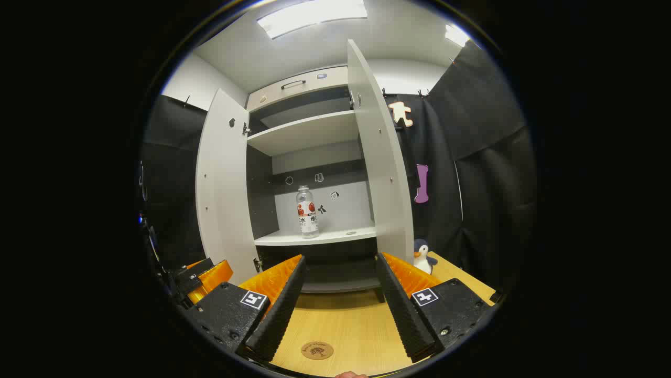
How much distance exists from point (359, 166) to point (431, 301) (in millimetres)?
783

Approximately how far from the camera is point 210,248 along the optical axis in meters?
0.329

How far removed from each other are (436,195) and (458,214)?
273 mm

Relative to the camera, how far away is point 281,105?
0.559m

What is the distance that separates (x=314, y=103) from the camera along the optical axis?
59.5 centimetres

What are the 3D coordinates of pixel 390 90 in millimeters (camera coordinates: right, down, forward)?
(464, -1062, 925)

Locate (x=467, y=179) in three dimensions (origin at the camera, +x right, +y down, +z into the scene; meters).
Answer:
(0.935, -0.179, 0.793)

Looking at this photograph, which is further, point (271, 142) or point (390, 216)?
point (271, 142)

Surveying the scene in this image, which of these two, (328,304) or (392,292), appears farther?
(328,304)

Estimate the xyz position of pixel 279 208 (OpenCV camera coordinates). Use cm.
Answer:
(-31.7, 4.5, 85.1)

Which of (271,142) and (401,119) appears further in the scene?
(401,119)

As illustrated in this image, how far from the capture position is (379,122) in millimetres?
255

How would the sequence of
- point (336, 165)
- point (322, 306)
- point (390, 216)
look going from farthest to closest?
point (336, 165)
point (322, 306)
point (390, 216)

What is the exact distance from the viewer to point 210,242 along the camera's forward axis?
0.333 metres

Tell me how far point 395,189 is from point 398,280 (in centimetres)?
19.5

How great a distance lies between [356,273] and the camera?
0.622m

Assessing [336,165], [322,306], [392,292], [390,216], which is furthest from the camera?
[336,165]

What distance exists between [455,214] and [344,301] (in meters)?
0.981

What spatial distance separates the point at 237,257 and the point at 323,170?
622 millimetres

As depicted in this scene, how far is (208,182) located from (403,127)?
3.745ft

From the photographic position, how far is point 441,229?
915 mm

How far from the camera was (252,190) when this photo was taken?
625 millimetres

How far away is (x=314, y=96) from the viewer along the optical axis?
1.777 feet
